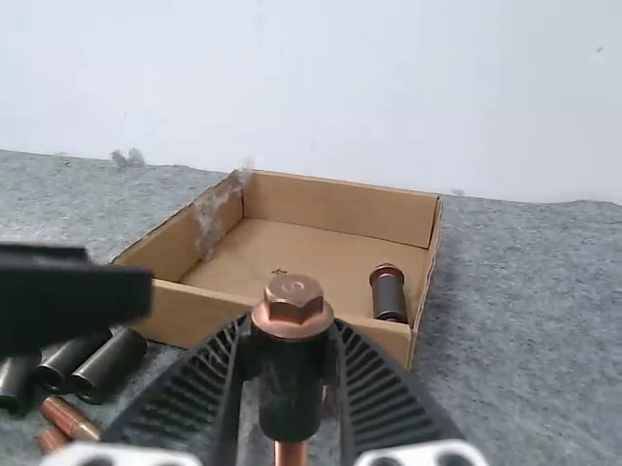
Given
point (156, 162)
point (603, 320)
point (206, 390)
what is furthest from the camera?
point (156, 162)

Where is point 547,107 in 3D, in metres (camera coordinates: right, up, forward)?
(0.217, 0.110, 0.399)

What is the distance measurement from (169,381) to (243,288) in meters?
0.213

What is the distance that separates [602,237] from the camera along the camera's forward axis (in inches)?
13.90

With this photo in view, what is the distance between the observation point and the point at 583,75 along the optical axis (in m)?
0.380

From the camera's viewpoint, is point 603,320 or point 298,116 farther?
point 298,116

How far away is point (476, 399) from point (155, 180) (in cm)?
39.1

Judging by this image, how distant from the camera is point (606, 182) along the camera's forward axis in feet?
1.374

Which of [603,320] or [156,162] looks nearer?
[603,320]

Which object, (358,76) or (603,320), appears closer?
(603,320)

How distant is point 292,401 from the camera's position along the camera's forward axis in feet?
0.391

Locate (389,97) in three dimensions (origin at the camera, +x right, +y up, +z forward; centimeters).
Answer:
(8.0, 12.8, 42.8)

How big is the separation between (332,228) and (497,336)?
0.500ft

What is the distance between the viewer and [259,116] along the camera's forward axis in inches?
18.57

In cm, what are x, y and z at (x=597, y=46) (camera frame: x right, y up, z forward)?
(24.2, 15.3, 36.6)

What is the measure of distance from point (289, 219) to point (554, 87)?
26.1 centimetres

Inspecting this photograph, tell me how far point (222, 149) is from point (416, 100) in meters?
0.221

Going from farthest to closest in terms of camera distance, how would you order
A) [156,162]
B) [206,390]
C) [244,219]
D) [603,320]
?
[156,162] > [244,219] > [603,320] > [206,390]

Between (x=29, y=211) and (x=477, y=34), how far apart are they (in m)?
0.441

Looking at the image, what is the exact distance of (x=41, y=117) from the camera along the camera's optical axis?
54.8 cm

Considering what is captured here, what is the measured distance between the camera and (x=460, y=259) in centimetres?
32.8

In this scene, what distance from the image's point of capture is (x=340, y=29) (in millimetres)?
408

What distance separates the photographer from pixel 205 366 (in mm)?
99
